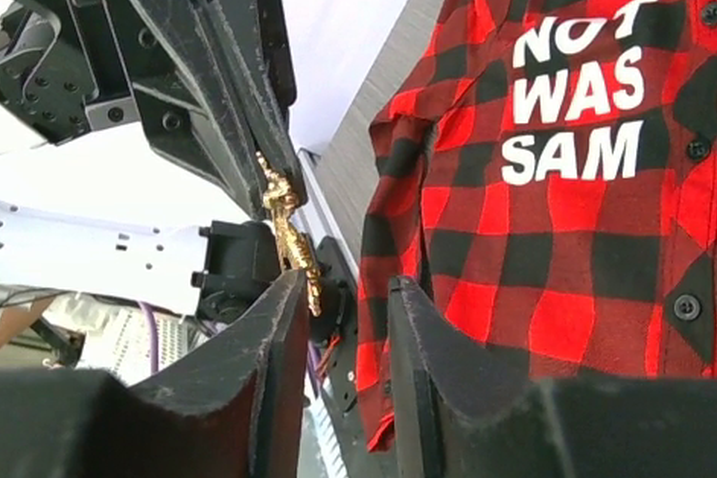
the garment at x=662, y=200 left or right of hand	Right.
distance camera to the garment at x=662, y=200	12.5 inches.
